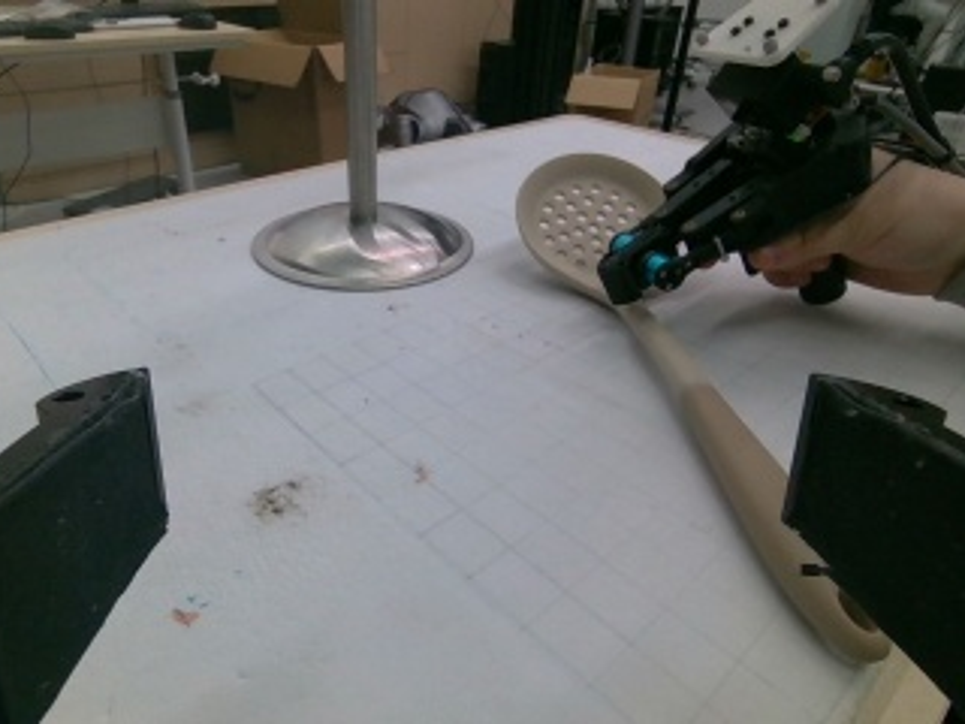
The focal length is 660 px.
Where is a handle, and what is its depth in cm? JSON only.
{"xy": [752, 475], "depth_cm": 23.8}
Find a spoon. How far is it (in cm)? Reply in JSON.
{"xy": [586, 194], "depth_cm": 42.3}
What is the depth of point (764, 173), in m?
0.314
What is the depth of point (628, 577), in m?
0.217
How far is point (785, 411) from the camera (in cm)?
29.7
